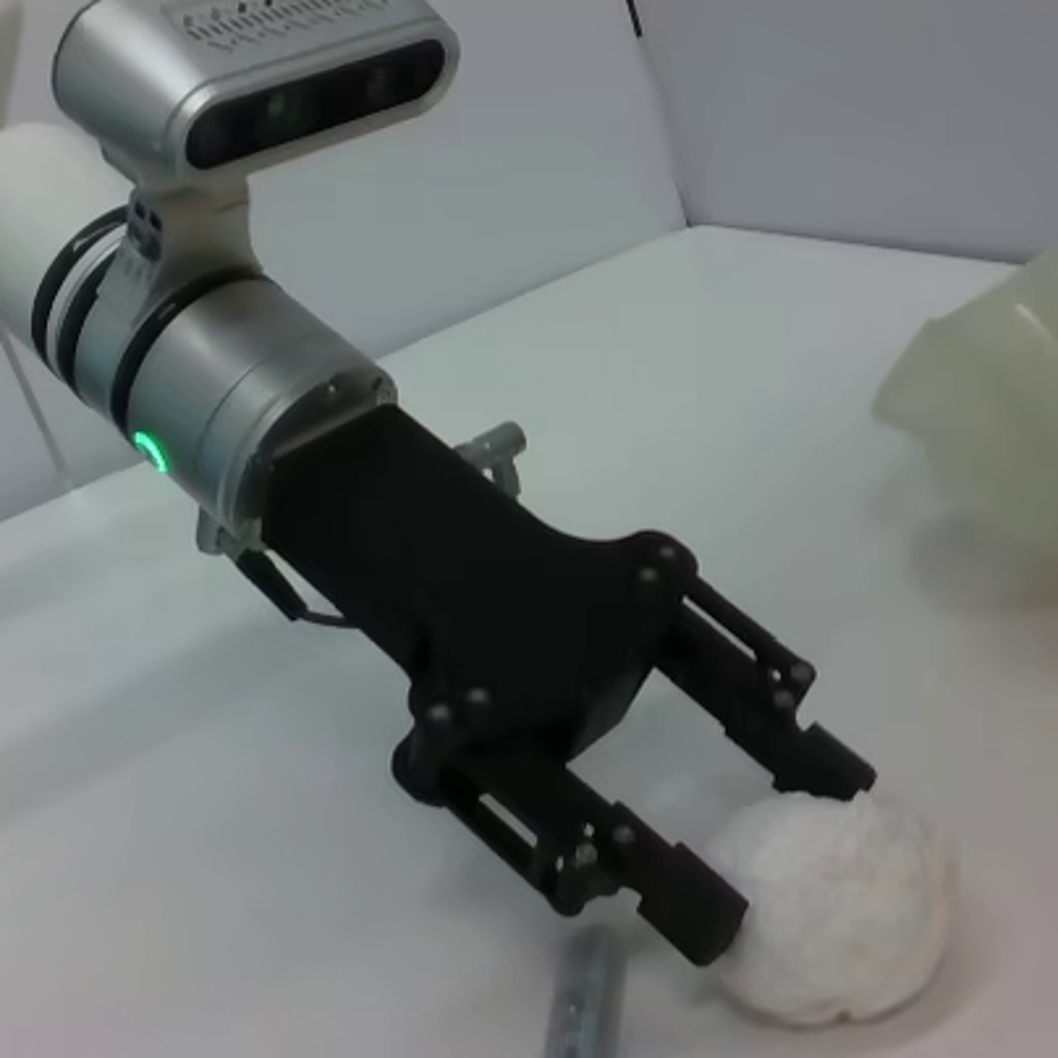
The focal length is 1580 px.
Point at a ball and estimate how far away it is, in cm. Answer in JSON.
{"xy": [847, 881], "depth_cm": 32.8}
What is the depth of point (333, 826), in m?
0.463
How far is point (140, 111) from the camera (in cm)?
33.9
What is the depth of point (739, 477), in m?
0.600
